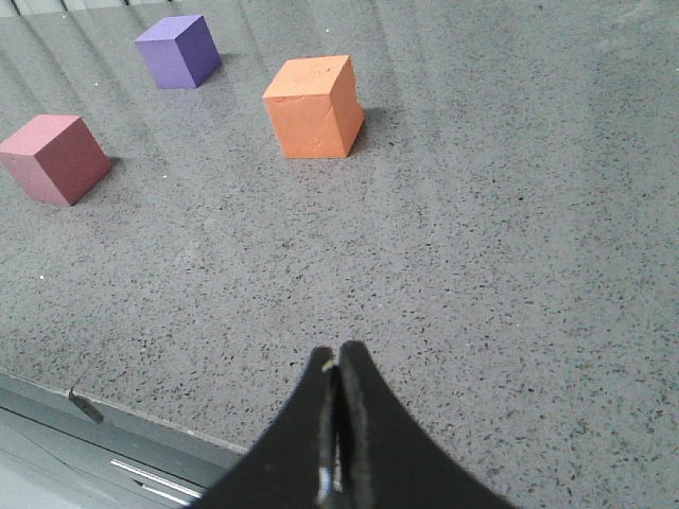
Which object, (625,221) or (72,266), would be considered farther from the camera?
(72,266)

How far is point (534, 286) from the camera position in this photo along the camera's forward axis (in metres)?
0.307

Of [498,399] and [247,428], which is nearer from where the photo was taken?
[498,399]

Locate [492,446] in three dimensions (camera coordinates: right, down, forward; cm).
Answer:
(7.4, 9.7, 24.9)

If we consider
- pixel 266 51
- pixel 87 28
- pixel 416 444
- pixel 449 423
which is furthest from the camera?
pixel 87 28

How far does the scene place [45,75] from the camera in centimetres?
75.4

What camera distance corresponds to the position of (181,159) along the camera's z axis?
50.2cm

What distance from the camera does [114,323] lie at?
36.6 cm

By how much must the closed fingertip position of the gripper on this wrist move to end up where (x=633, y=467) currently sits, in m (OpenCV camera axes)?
(0.127, 0.066, 0.113)

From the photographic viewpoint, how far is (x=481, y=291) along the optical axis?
1.029 feet

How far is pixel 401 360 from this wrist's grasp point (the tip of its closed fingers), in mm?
183

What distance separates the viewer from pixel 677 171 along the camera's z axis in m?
0.346

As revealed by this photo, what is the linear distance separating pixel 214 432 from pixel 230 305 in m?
0.089

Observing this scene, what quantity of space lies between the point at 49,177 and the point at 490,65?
415 mm

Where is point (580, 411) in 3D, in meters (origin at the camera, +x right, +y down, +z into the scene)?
(0.117, 0.081, 0.251)

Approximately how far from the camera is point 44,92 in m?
0.708

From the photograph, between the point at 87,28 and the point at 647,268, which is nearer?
the point at 647,268

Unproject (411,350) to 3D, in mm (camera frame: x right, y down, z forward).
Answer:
(42, 61, 296)

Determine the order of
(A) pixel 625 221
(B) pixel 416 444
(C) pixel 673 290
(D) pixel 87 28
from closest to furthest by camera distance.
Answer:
(B) pixel 416 444
(C) pixel 673 290
(A) pixel 625 221
(D) pixel 87 28

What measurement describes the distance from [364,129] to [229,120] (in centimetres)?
15.4

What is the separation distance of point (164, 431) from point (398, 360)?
142 millimetres

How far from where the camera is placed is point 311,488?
0.211 ft

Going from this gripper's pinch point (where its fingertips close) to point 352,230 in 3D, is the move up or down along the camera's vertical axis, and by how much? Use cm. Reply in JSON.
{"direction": "up", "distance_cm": 4.0}

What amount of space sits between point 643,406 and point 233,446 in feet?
0.668

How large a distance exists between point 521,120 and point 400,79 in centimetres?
14.1

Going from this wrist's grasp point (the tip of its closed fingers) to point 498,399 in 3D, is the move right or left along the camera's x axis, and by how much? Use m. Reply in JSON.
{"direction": "right", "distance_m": 0.079}

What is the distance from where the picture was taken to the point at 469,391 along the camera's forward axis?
0.889ft
